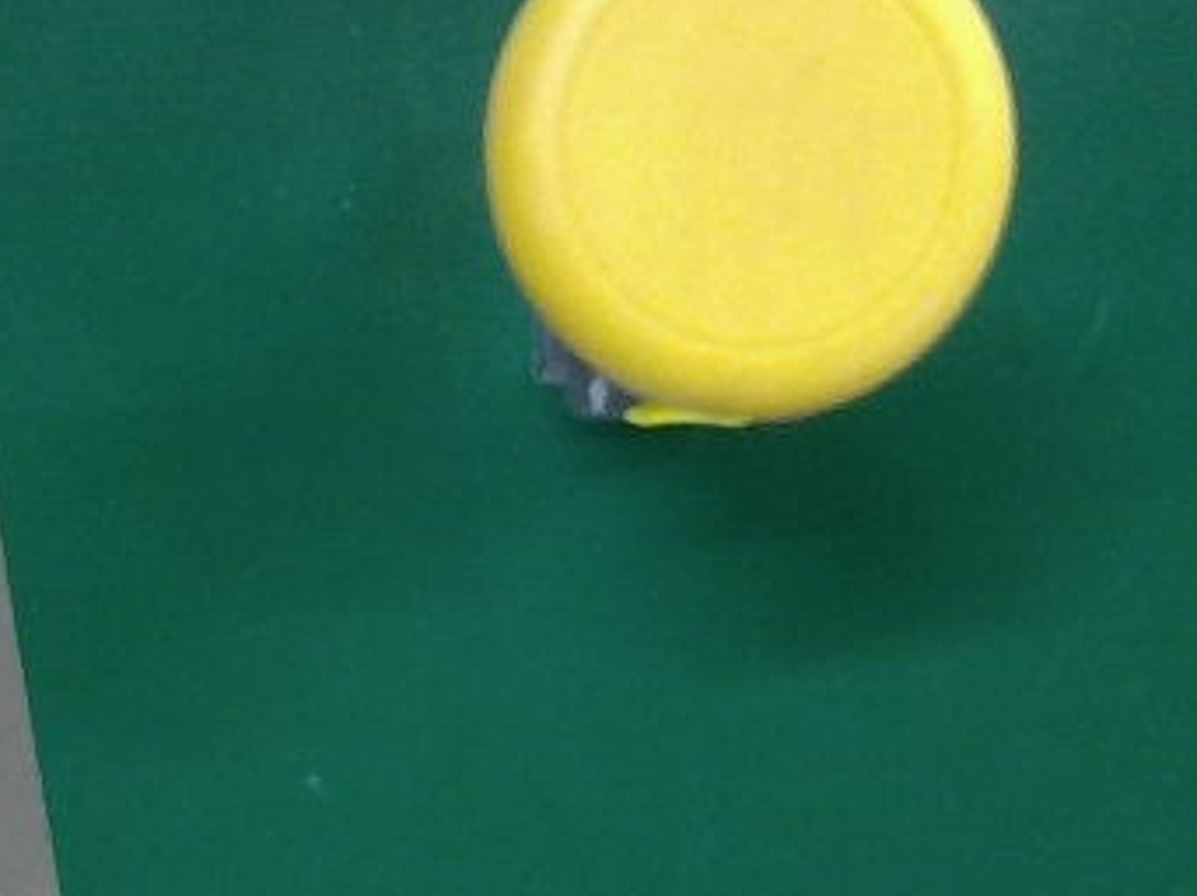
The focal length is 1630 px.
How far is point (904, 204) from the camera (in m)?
0.130
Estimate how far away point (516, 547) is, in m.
0.189
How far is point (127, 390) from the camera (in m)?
0.184
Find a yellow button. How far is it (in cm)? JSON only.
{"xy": [750, 103], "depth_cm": 12.8}
